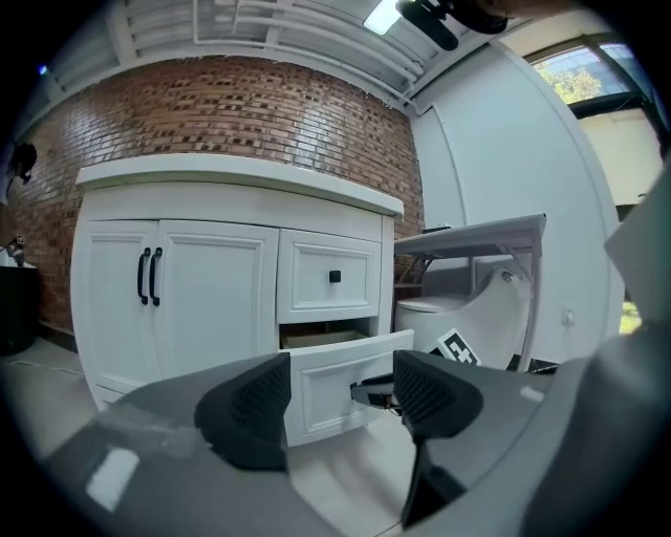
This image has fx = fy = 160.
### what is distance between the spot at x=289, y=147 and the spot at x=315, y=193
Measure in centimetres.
68.1 centimetres

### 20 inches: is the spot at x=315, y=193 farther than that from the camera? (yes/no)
no

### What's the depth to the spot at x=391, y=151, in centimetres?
103.9 centimetres

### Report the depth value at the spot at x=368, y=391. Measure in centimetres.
21.1 centimetres

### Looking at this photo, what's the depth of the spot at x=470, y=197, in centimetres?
81.8 centimetres

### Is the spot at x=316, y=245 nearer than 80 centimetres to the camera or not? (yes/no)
yes

